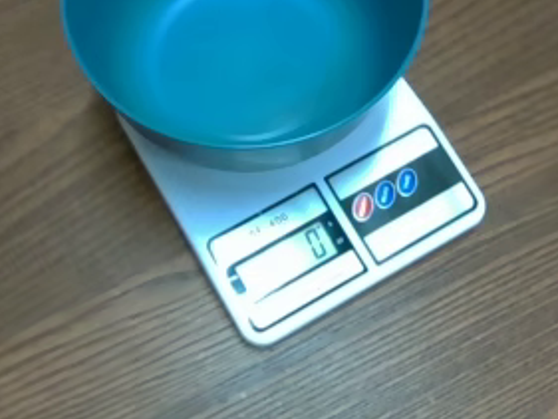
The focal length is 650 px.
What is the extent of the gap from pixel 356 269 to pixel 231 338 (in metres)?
0.076

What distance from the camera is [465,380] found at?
336mm

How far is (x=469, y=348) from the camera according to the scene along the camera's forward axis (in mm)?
342

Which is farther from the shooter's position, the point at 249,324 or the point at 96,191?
the point at 96,191

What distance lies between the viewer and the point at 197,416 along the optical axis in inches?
12.81

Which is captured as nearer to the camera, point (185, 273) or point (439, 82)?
point (185, 273)

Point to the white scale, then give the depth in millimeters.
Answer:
(344, 231), 346 millimeters

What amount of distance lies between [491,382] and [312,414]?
96 millimetres

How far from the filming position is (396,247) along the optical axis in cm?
34.7

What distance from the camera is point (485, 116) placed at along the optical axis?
0.395 metres

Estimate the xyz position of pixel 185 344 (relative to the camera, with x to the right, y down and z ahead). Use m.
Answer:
(-0.050, 0.072, 0.339)

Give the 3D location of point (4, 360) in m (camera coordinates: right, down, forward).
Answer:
(-0.145, 0.080, 0.333)

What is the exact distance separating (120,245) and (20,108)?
0.110m

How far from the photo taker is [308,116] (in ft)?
1.142

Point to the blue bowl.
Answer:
(245, 20)

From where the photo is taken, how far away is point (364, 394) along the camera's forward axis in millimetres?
332

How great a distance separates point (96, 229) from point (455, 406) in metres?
0.217

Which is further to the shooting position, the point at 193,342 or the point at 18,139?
the point at 18,139

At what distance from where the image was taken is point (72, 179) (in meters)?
0.373
